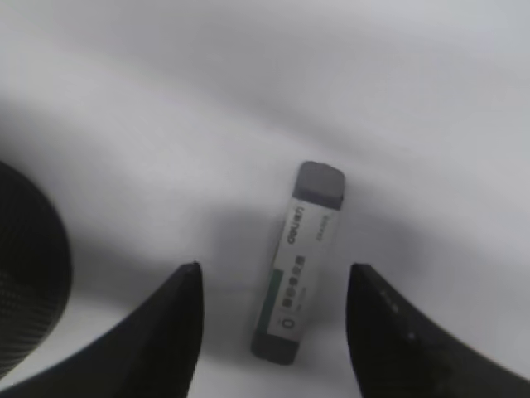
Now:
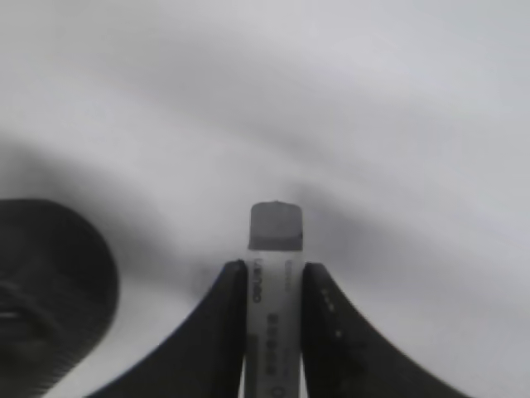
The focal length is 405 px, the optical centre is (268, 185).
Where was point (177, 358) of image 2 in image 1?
on the gripper
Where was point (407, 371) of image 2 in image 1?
on the gripper
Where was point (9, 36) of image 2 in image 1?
out of view
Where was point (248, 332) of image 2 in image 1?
on the gripper
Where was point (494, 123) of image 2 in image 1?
out of view
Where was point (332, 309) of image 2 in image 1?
on the gripper
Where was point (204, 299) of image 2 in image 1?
on the gripper
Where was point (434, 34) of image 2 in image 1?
out of view
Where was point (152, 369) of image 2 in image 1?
on the gripper
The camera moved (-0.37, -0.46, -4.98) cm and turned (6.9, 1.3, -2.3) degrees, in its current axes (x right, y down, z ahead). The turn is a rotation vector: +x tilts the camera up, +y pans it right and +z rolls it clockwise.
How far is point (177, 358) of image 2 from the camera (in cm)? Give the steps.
In image 1: it moves with the camera, so can't triangulate
Estimated depth ≈ 7.2 cm
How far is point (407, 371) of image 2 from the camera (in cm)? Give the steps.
In image 1: it moves with the camera, so can't triangulate
Estimated depth ≈ 6.8 cm
